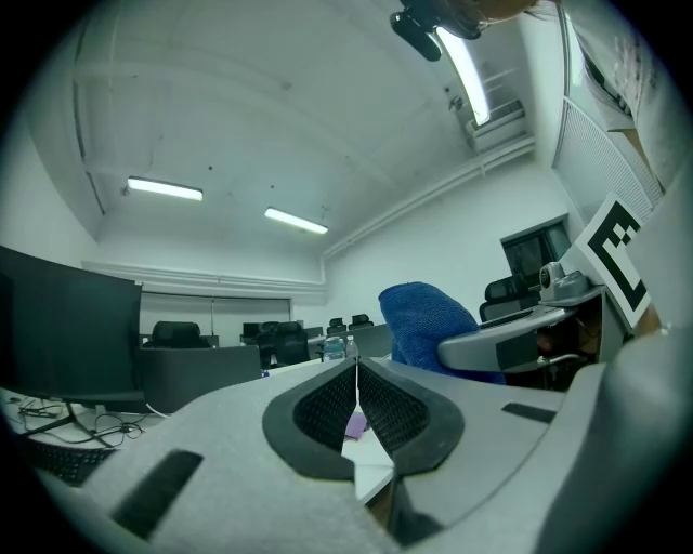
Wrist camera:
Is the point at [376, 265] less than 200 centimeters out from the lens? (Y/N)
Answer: N
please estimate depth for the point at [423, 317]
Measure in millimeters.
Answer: 139 millimeters.
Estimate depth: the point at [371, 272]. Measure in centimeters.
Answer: The depth is 342.5 centimeters.
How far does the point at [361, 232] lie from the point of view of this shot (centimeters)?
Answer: 338.5 centimeters, roughly.
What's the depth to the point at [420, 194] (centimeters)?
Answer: Roughly 246.8 centimeters.
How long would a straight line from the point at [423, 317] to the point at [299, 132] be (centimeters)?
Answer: Roughly 263.4 centimeters in a straight line.
